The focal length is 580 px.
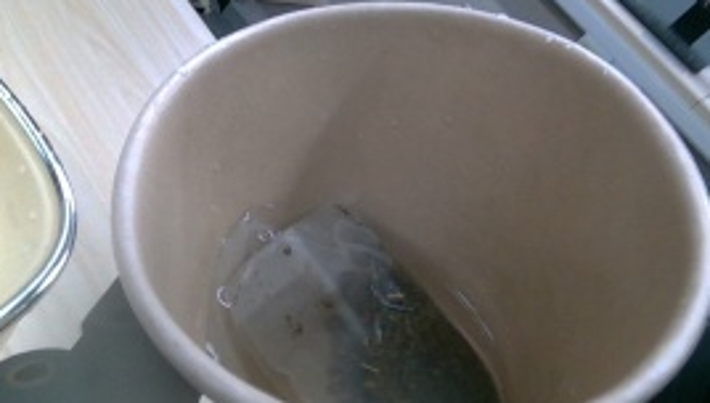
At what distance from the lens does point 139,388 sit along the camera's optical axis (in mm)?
69

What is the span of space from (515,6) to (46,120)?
129.5 centimetres

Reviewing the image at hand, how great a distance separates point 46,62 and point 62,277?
0.157 m

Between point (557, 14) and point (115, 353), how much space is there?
146.3 centimetres

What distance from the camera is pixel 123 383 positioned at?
68 millimetres

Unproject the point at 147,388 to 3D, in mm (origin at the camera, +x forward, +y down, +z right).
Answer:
(70, 23, -26)

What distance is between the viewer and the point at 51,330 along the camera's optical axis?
25.3 centimetres

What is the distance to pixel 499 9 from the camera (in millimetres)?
1437

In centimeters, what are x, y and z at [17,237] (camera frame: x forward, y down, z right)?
(14.8, 0.9, -8.9)

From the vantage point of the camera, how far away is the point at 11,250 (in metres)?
0.146

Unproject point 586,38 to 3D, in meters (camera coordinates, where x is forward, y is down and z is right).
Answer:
(1.351, -0.372, 0.528)

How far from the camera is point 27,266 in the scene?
135 mm

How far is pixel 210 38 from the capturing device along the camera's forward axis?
0.475m

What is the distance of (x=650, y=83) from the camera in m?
1.299

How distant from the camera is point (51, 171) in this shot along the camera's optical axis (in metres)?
0.150
